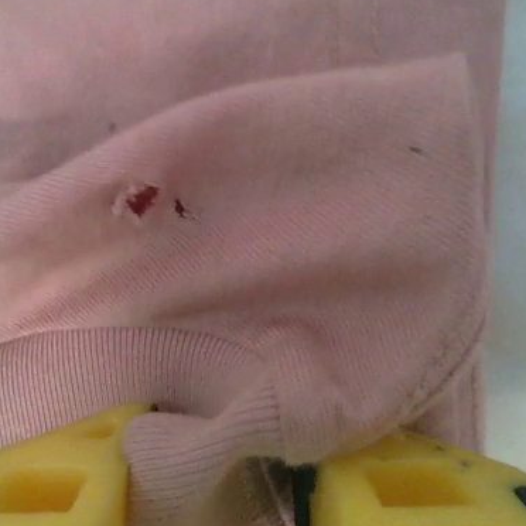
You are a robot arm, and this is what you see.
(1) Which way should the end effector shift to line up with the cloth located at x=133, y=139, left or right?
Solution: Left
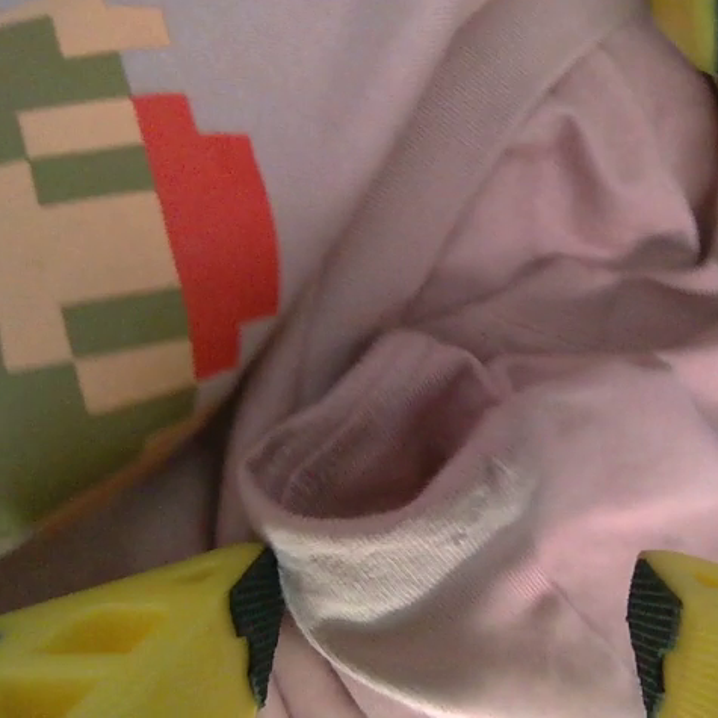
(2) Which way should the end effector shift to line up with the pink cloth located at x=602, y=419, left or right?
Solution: Right
